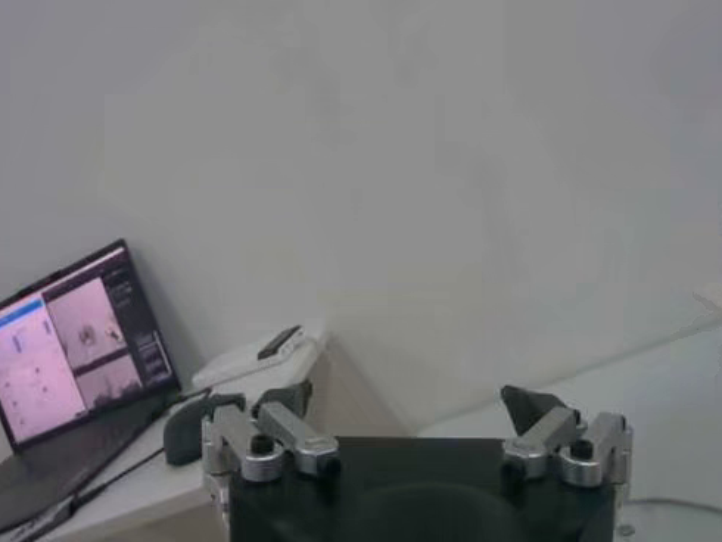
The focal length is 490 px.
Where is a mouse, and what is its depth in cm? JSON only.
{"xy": [183, 427], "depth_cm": 47.3}
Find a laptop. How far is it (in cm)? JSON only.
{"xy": [68, 345], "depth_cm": 76.7}
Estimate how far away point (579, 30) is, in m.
0.58
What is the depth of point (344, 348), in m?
0.73
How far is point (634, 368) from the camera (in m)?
0.63
